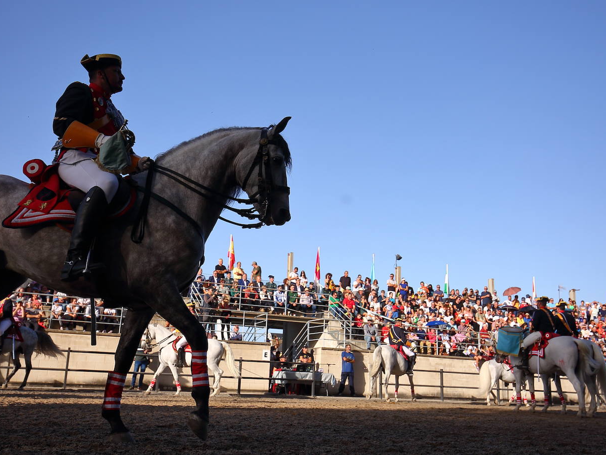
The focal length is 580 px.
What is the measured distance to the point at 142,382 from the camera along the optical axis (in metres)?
20.5

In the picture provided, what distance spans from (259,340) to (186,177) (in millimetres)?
17586

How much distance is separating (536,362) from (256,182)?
11.3 m

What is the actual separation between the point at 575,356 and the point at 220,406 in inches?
325

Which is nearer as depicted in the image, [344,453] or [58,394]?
[344,453]

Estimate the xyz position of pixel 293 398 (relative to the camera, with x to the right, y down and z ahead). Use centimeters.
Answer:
(-27, 522, 1786)

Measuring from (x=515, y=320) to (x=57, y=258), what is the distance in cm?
2354

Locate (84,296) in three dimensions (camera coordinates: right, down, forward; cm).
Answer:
(-208, 66, 559)

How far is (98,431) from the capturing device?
5985mm

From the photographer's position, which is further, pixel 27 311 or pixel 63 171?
pixel 27 311

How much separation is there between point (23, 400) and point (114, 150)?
25.4ft

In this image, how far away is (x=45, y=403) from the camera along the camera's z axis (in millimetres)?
10307

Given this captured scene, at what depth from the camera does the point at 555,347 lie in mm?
13920

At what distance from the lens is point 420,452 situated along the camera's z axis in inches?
210

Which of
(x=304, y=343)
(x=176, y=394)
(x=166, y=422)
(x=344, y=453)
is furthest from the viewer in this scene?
(x=304, y=343)

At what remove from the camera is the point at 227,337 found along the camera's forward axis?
75.4 feet

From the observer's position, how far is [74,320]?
19402 mm

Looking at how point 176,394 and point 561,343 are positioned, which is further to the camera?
point 176,394

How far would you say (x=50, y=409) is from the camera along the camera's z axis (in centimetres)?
881

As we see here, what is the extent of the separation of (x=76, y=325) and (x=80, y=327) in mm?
146

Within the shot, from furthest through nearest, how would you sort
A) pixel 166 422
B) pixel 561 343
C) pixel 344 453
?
pixel 561 343
pixel 166 422
pixel 344 453

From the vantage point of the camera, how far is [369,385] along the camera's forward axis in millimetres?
21081

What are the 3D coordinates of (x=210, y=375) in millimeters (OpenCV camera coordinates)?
(-3343, 5331, 21113)
